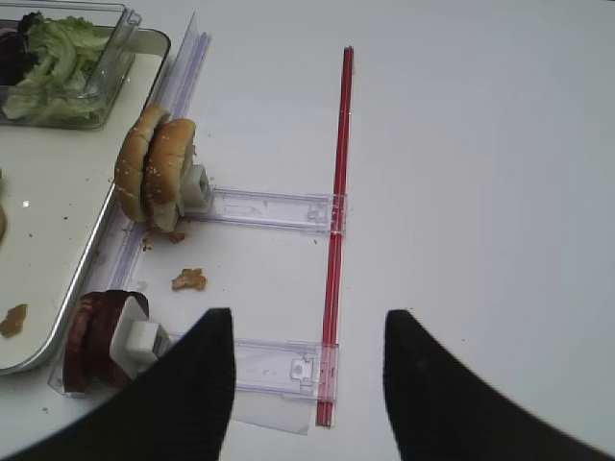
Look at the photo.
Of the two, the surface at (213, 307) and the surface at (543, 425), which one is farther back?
The surface at (213, 307) is further.
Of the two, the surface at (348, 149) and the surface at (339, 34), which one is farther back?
The surface at (339, 34) is further.
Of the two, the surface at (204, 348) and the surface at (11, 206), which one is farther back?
The surface at (11, 206) is further.
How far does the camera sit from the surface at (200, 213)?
About 39.6 centimeters from the camera.
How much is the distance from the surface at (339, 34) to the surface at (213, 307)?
Looks like 35.7 centimeters.
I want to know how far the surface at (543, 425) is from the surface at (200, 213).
Just about 35.2 centimeters.
